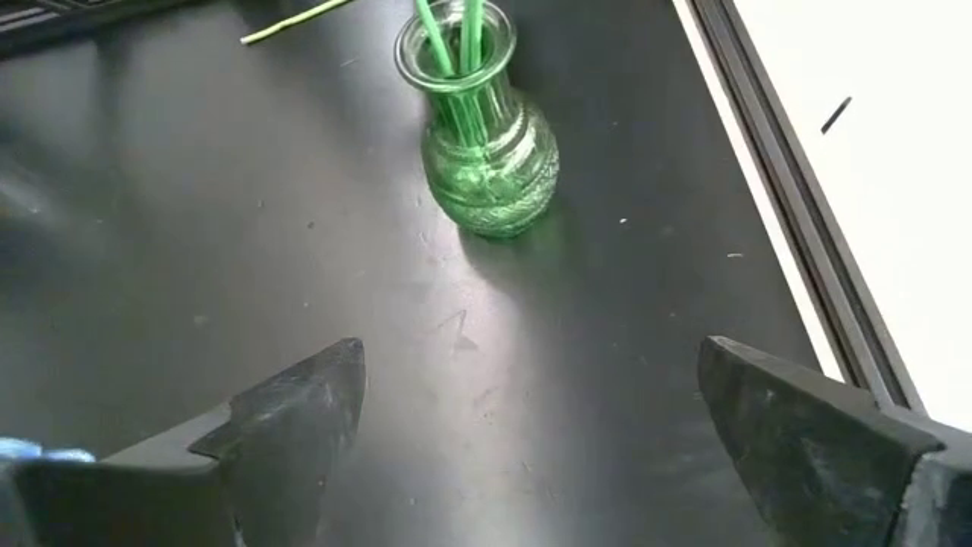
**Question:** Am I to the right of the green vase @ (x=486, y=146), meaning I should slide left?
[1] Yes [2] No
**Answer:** 1

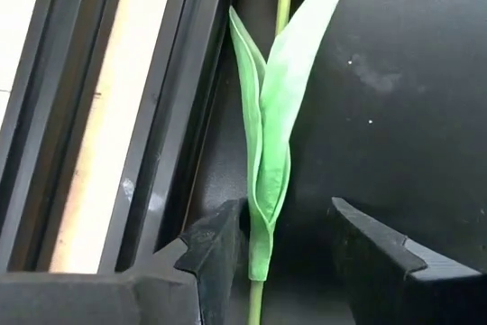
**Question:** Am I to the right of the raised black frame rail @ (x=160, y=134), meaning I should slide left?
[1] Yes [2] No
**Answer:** 1

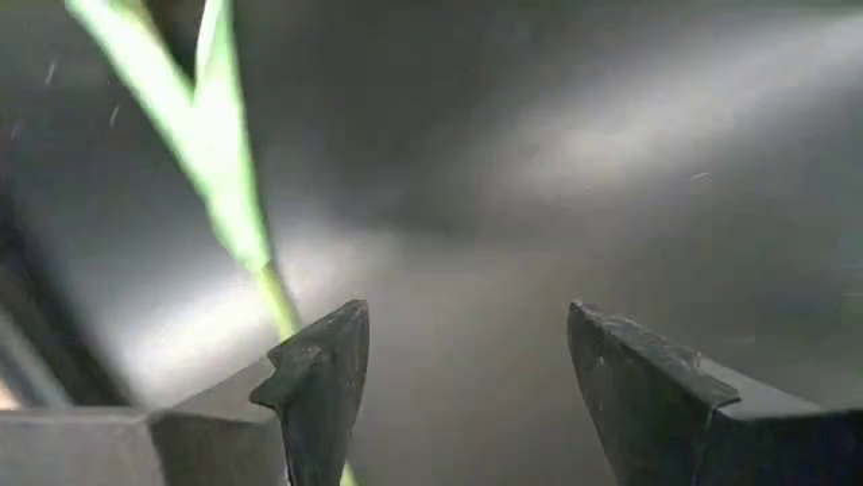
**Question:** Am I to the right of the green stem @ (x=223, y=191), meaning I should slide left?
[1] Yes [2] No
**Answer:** 1

